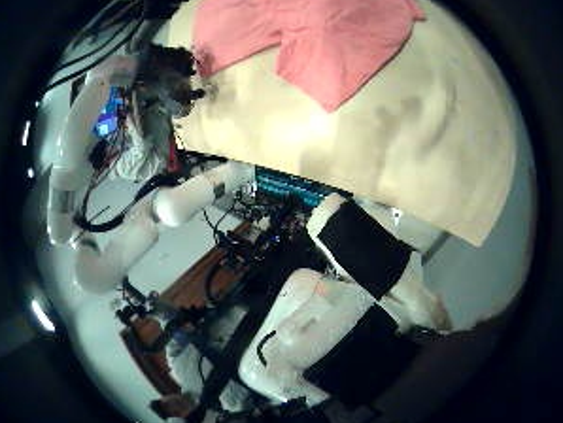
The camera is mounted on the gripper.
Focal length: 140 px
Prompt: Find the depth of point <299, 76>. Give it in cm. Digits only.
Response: 21.2

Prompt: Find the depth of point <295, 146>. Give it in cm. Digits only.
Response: 31.4

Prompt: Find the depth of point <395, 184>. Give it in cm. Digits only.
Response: 24.1

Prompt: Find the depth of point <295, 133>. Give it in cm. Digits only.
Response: 29.6

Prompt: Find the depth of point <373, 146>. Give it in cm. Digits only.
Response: 22.9

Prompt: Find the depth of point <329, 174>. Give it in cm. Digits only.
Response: 31.2

